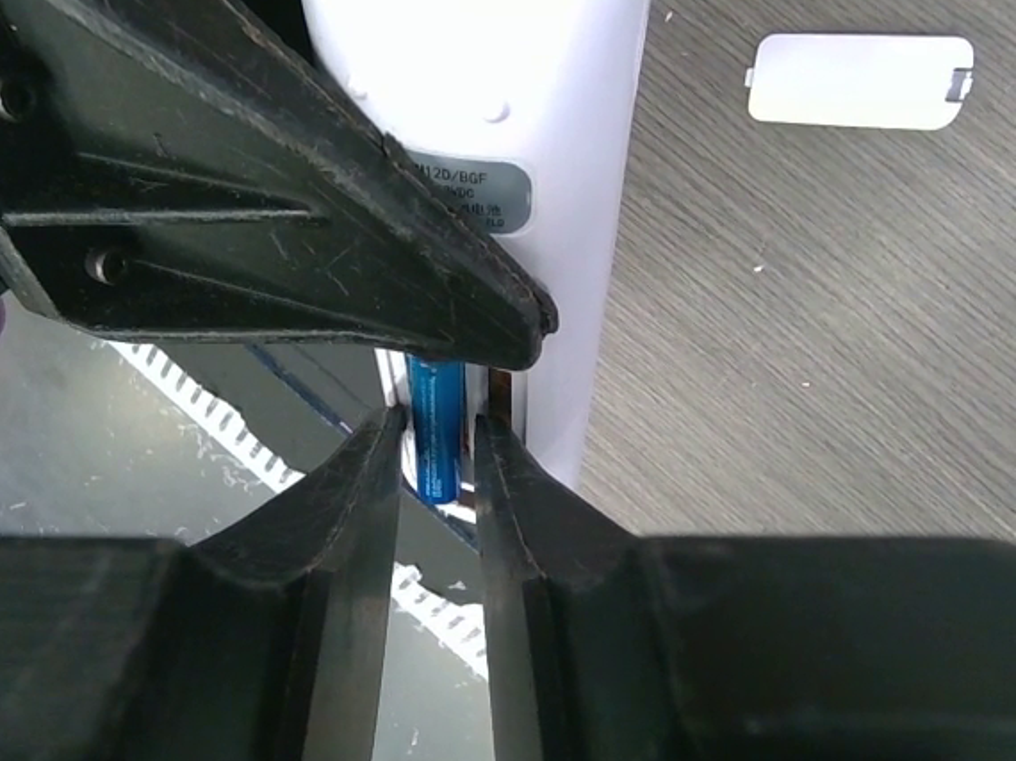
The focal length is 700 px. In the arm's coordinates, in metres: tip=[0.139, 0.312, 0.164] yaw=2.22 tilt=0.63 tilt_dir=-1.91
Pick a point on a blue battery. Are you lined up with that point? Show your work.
Blue battery: pixel (435, 380)
Where the gripper would land if it went straight down: (435, 424)
Offset right in the picture ~ 0.006 m
Offset up in the picture ~ 0.017 m
Picture right, in the arm's axes = (cos(yaw), sin(yaw)) = (cos(2.22), sin(2.22)) = (-0.605, 0.797)
Picture up, in the arm's axes = (-sin(yaw), cos(yaw)) = (-0.797, -0.605)
Move = offset right * picture right + offset up * picture up = 0.006 * (-0.605, 0.797) + 0.017 * (-0.797, -0.605) = (-0.017, -0.006) m
Goal = tip + move = (0.139, 0.312) + (-0.017, -0.006) = (0.122, 0.306) m
Length of the move = sqrt((-0.017)**2 + (-0.006)**2) = 0.018 m
Lined up (within 0.02 m)? 0.018 < 0.02, so yes
